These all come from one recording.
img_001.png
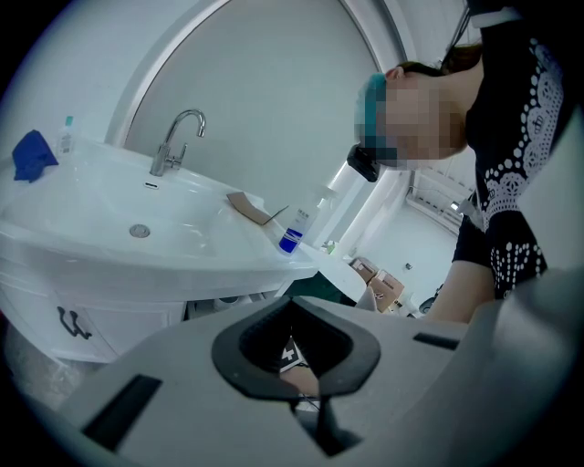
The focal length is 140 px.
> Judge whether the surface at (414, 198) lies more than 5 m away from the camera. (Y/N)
N
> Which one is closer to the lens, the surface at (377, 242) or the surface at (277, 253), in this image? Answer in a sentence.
The surface at (277, 253) is closer to the camera.
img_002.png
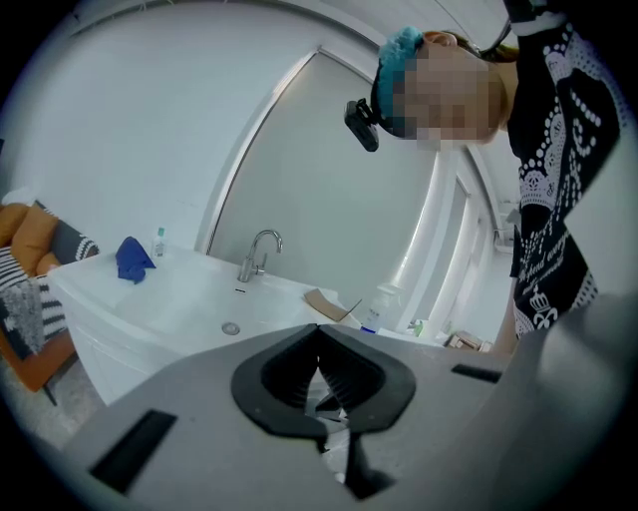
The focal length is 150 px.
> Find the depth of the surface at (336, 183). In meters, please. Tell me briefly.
0.95 m, roughly.
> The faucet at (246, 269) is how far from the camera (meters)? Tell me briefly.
Around 0.61 m.
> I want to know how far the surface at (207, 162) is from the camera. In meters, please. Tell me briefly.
Approximately 0.53 m.
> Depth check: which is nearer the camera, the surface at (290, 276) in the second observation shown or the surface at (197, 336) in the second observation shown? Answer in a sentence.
The surface at (197, 336) in the second observation shown sits closer.
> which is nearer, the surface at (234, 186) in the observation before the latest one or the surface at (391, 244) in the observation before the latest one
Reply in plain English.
Going with the surface at (234, 186) in the observation before the latest one.
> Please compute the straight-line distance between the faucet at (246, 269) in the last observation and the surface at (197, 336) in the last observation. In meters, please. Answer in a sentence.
It comes to 0.37 m.
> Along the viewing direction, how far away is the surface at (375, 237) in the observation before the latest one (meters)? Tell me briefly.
3.09 m or so.
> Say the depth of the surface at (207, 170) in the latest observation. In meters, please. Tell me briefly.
Roughly 0.54 m.
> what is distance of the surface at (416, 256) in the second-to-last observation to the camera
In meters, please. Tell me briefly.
Close to 2.90 m.
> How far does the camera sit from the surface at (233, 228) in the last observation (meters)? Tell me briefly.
0.78 m.
